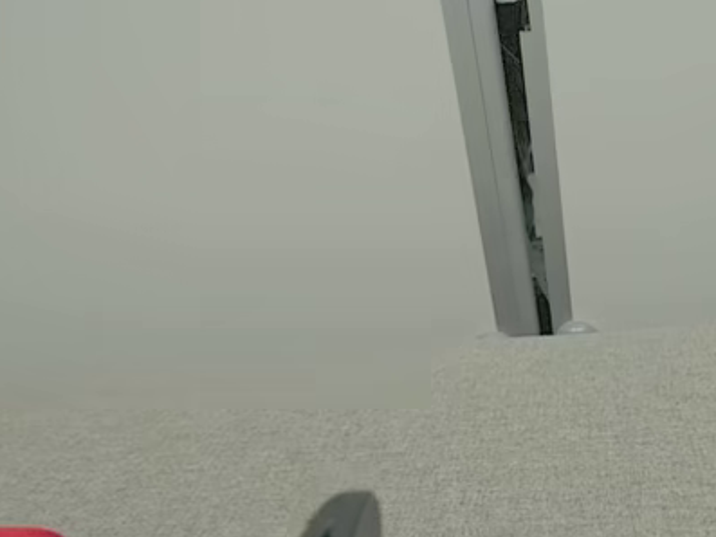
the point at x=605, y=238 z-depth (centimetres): 64.7
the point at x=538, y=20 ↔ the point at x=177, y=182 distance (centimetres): 29.1
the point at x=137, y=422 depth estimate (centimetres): 41.2
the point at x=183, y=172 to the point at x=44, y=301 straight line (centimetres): 17.4
